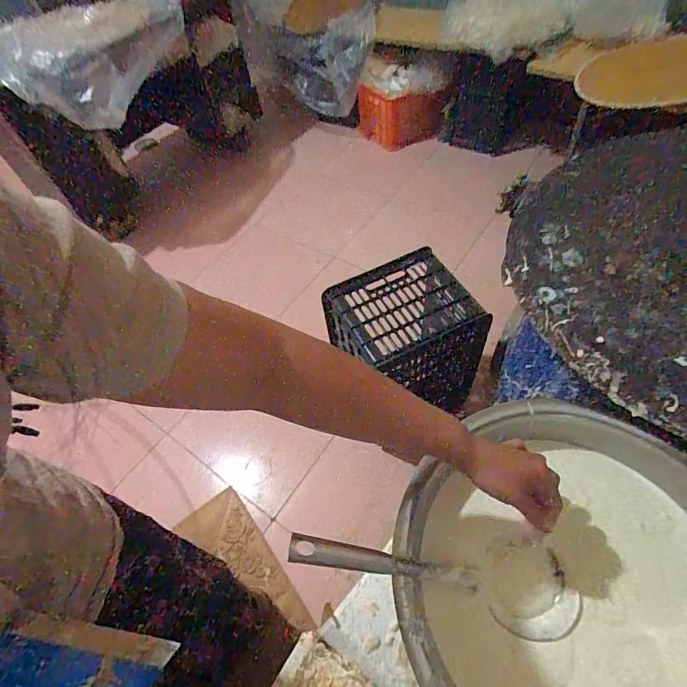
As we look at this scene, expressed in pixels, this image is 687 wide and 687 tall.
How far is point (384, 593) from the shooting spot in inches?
21.01

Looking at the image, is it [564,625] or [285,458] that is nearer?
[564,625]

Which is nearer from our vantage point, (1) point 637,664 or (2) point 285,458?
(1) point 637,664

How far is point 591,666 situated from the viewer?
0.419 meters

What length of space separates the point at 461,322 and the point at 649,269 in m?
0.399

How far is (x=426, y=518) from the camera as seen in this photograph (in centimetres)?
49.7

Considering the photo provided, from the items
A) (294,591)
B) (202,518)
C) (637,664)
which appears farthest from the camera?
(202,518)

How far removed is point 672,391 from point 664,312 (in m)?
0.104

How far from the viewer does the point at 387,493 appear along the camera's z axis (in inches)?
42.37

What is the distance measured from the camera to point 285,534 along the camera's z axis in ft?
3.450

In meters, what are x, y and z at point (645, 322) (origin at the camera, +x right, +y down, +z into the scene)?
(0.372, -0.026, 0.490)

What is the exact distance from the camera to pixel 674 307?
0.487 m

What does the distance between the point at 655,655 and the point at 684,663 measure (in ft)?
0.083

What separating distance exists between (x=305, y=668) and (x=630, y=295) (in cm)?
62.3

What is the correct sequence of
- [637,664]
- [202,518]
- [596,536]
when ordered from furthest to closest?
[202,518], [596,536], [637,664]

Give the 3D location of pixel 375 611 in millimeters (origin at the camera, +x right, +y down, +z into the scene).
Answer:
(41, 352, 522)

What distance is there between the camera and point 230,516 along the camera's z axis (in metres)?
1.088

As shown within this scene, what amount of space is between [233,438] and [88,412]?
0.419 meters

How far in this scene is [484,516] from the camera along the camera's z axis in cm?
51.3

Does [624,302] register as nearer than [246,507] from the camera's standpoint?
Yes

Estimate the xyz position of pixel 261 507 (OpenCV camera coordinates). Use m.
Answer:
(-0.227, 0.452, 1.100)

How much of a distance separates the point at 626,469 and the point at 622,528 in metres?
0.074

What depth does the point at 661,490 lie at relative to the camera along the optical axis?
490mm
